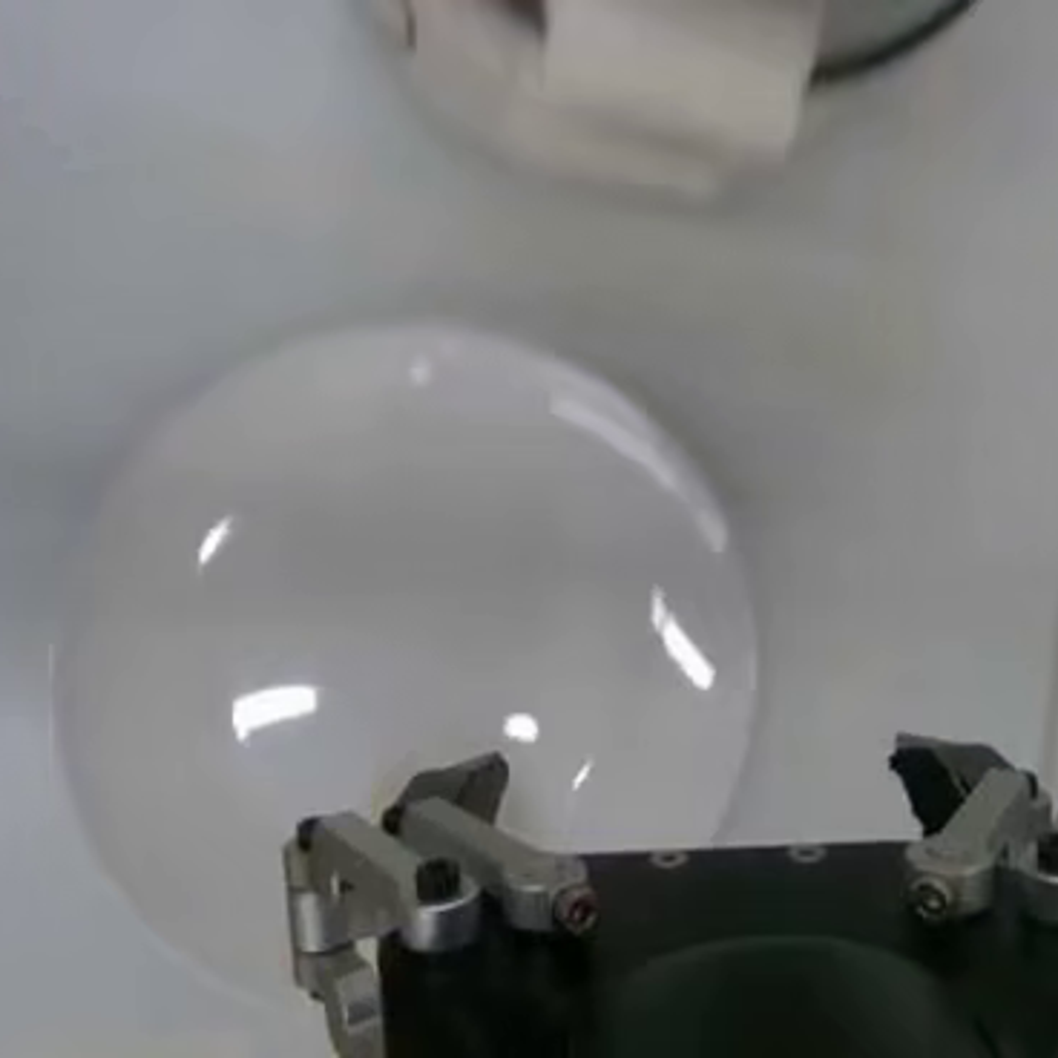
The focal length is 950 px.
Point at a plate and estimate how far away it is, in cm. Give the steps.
Location: (406, 648)
Edges: (68, 724), (725, 522)
Size in pixels = √((725 - 68)² + (724 - 522)²) = 687 px
Real size ≈ 30.9 cm
Distance = focal length × real size / size in pixels = 950 × 30.9 / 687 = 42.7 cm
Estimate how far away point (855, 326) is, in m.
0.52
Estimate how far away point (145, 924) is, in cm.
41.2
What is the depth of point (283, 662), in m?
0.43
